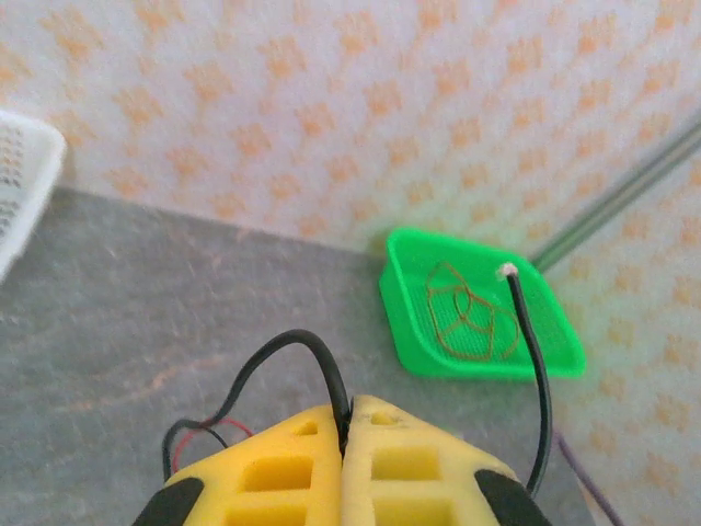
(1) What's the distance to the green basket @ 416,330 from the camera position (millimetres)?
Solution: 601
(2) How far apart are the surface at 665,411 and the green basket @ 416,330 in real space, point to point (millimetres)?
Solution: 418
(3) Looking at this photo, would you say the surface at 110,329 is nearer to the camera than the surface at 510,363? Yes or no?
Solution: yes
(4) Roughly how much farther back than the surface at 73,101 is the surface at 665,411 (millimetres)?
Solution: 142
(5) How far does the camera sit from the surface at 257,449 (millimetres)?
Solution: 71
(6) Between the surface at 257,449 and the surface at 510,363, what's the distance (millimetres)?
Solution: 802
